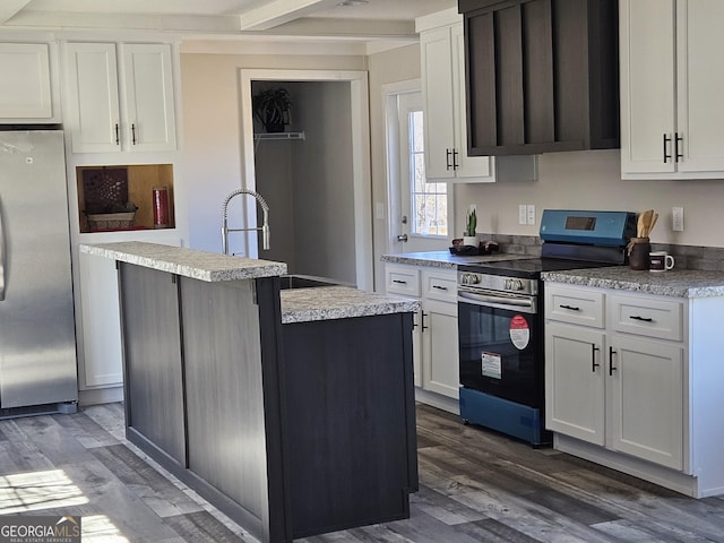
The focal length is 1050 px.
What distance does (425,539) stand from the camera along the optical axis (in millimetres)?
3893

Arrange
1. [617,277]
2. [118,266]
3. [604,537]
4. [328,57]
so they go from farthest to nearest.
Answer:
[328,57], [118,266], [617,277], [604,537]

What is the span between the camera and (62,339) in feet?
21.0

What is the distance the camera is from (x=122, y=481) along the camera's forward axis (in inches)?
189

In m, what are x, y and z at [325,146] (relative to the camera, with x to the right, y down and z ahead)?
(-0.30, -1.03, 8.70)

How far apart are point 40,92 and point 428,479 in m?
3.41

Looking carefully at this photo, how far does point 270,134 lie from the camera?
29.3 feet

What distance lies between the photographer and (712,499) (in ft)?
13.9

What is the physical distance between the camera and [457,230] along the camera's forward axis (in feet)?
22.9

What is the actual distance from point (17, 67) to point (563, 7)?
323 centimetres

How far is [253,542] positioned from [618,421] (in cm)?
169

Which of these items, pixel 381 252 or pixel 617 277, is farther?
pixel 381 252

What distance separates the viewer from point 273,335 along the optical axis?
3.74 m

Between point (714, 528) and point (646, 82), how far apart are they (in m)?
1.98

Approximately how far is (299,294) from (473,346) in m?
1.55

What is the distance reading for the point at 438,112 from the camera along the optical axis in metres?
6.31

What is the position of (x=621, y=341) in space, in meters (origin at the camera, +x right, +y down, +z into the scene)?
(1.11, 0.30, 4.50)

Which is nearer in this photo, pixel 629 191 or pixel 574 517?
pixel 574 517

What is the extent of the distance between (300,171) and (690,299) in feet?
18.2

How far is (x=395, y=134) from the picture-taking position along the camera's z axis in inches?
306

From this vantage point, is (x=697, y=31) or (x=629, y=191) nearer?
(x=697, y=31)

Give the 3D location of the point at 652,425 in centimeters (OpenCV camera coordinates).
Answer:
(121, 64, 438)

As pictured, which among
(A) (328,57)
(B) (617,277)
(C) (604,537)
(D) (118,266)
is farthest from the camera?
(A) (328,57)
